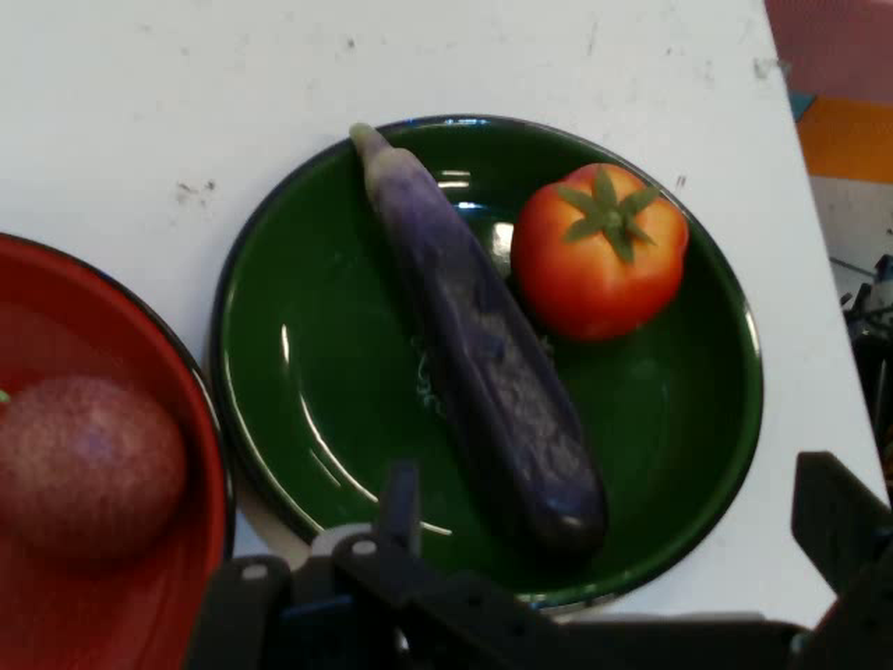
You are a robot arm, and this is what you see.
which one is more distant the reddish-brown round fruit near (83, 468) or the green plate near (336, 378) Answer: the green plate
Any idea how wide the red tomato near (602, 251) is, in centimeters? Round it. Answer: 7 centimeters
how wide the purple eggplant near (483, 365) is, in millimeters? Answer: 45 millimeters
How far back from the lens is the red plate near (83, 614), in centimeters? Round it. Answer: 30 centimeters
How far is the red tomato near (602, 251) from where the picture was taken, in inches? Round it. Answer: 13 inches
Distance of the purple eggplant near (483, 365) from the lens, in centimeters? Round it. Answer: 33 centimeters
